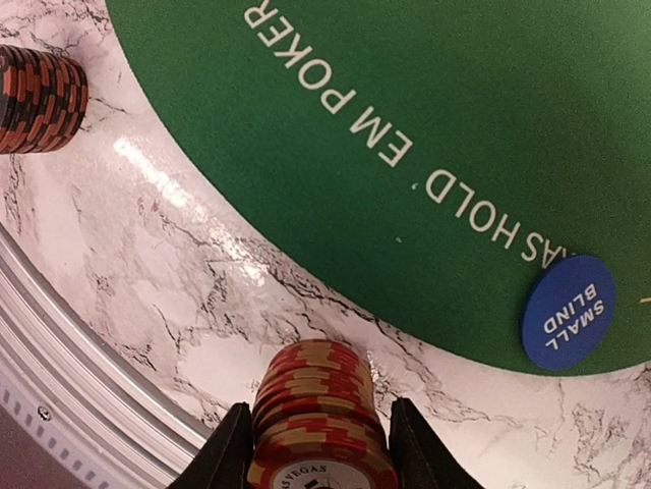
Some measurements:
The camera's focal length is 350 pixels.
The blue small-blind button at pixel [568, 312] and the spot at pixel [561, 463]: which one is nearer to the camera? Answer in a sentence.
The blue small-blind button at pixel [568, 312] is closest.

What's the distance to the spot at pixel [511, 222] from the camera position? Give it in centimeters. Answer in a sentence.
It's 10.8 cm away.

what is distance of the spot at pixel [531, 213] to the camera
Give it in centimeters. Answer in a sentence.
I'd say 10.7 cm.

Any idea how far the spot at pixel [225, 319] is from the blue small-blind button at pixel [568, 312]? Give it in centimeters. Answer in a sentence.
The distance is about 13.1 cm.

